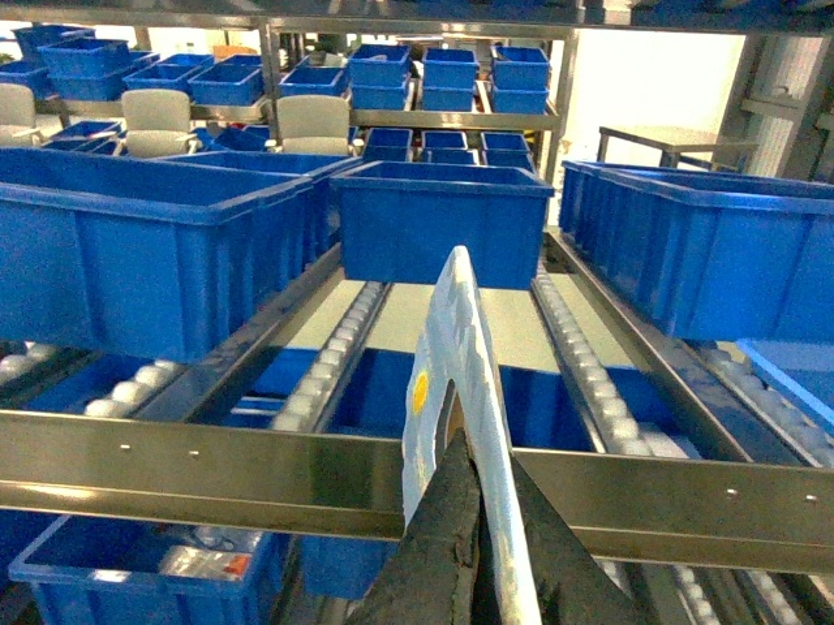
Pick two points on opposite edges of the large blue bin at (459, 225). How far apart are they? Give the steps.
Real size ≈ 31.3 cm
Edges: (343, 219), (541, 230)
Size in the image = √((541 − 343)² + (230 − 219)²) = 198 px
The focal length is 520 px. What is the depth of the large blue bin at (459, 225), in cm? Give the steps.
Distance from the camera = focal length × real size / size in the image = 520 × 31.3 / 198 = 82.2 cm
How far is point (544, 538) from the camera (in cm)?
7.0
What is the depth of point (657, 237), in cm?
65.0
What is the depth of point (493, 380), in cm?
9.5
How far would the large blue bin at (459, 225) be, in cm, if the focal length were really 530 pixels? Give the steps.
Distance from the camera = focal length × real size / size in the image = 530 × 31.3 / 198 = 83.8 cm
